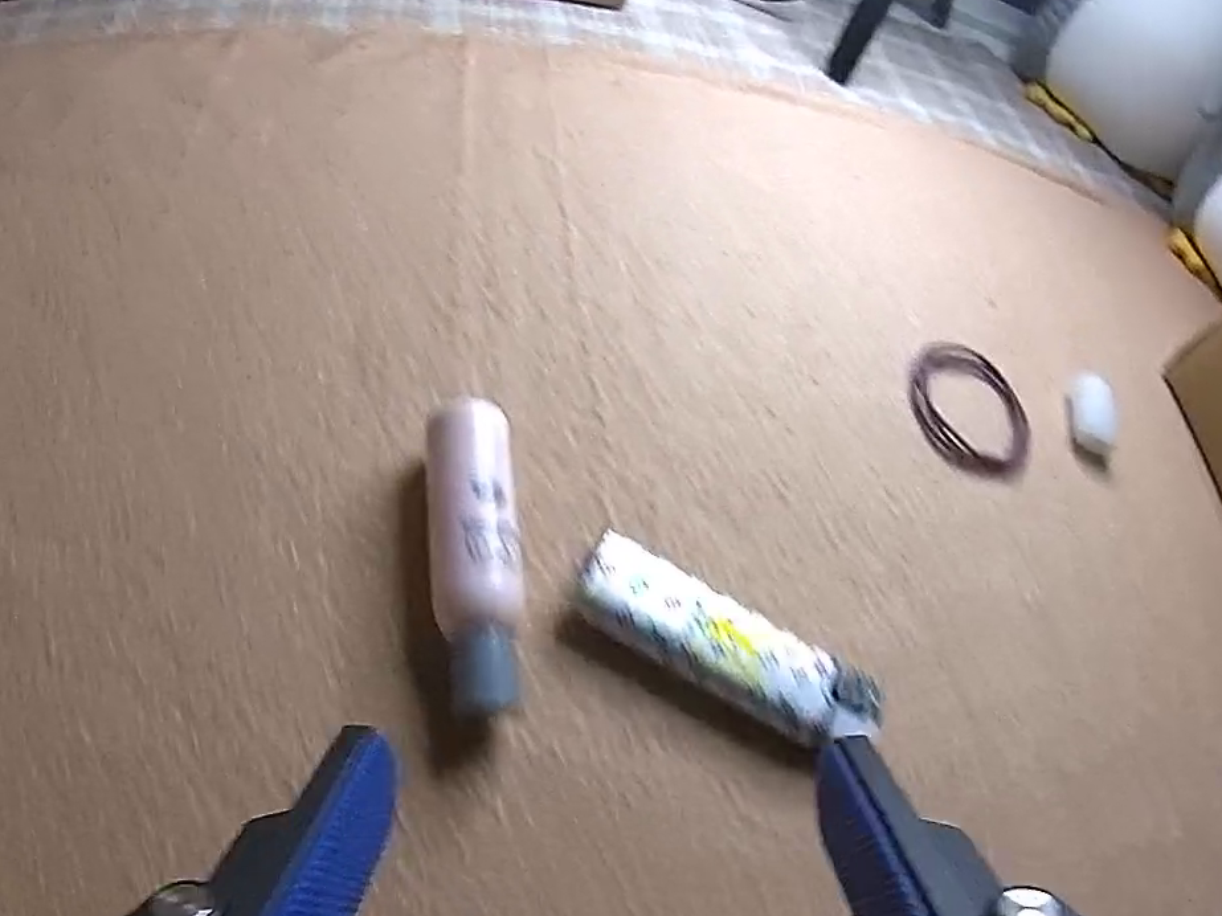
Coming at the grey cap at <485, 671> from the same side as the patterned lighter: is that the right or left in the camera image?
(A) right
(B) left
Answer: (A) right
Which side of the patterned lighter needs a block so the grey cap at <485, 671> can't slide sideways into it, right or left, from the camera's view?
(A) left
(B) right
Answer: (A) left
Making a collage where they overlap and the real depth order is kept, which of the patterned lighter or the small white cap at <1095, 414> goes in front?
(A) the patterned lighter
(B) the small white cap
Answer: (A) the patterned lighter
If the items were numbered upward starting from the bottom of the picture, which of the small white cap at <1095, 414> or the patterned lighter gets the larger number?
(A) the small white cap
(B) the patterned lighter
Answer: (A) the small white cap
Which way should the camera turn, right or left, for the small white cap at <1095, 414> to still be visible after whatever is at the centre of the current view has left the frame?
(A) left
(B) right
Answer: (B) right
